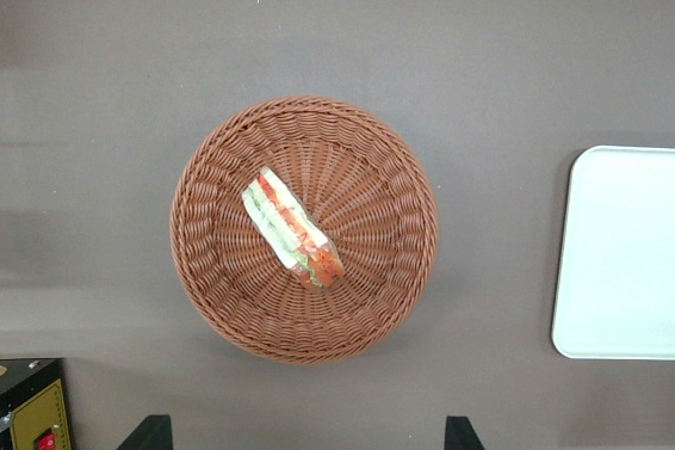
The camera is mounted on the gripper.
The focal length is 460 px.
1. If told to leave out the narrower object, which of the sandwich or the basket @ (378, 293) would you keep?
the basket
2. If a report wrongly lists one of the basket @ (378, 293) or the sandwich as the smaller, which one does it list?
the basket
